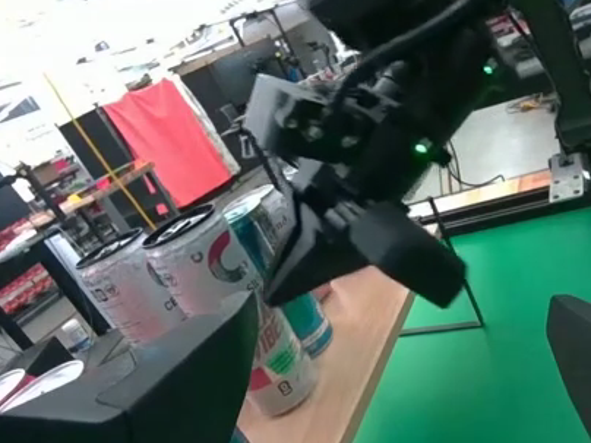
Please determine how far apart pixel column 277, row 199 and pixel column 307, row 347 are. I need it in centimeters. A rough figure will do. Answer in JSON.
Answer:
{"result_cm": 13}
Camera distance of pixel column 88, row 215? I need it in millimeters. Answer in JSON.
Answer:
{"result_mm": 3897}
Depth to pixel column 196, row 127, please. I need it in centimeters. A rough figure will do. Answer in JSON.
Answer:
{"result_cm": 542}
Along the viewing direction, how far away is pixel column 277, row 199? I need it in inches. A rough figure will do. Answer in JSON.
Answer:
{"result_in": 16}
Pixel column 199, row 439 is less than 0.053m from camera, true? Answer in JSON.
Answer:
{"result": false}
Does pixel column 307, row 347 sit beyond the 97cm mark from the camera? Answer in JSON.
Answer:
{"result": false}
